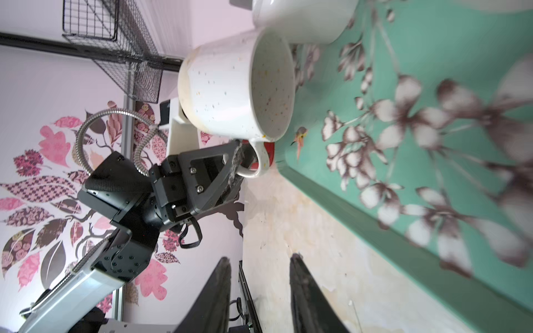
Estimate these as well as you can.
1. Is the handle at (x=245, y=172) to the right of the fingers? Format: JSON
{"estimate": false}
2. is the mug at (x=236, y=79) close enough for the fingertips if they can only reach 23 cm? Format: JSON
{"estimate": true}
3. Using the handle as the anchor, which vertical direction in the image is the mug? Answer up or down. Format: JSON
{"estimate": "up"}
